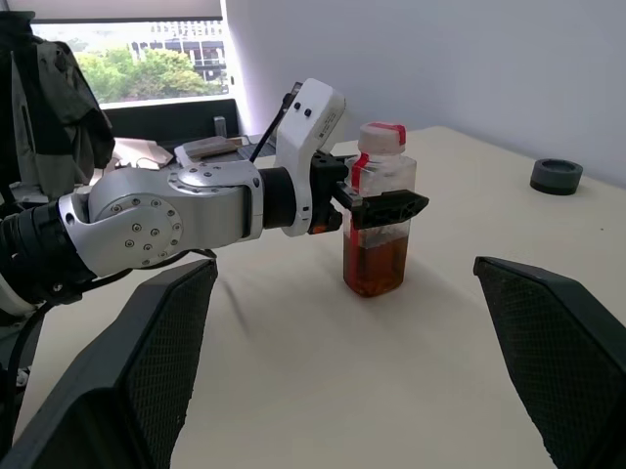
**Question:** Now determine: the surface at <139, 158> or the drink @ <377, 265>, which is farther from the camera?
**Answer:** The surface at <139, 158> is further.

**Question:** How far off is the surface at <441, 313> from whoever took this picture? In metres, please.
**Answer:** 0.356 m or so.

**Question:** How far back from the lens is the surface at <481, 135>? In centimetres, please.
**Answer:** Roughly 83.1 cm.

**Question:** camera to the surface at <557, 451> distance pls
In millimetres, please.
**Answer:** The surface at <557, 451> sits about 70 mm away.

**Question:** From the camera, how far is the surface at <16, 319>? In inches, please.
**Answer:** 9.9 in or so.

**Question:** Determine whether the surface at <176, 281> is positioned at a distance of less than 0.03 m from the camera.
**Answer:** No.

